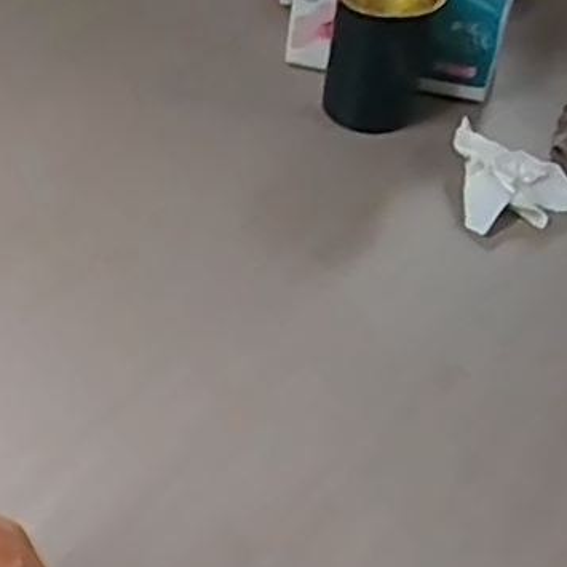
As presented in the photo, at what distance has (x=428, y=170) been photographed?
0.639m

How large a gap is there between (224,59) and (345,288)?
22.6 cm

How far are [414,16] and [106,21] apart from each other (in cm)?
32.4

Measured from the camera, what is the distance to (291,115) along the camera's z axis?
0.679 meters

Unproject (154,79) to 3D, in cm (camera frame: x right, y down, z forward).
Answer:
(-10.9, -17.2, 74.0)

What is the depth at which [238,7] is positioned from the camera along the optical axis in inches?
30.44

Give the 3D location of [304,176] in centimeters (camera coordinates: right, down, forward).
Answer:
(1.4, -7.7, 64.6)

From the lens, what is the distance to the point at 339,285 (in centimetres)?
63.7

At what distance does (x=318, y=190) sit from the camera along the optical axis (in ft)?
2.090

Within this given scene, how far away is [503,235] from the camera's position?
0.633m

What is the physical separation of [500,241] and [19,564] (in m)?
0.397

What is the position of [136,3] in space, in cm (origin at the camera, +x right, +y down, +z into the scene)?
(-13.8, -26.2, 82.0)

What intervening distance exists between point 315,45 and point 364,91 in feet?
0.196

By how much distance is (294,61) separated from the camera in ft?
2.385

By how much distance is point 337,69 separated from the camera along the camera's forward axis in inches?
26.84

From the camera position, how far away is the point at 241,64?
28.21 inches
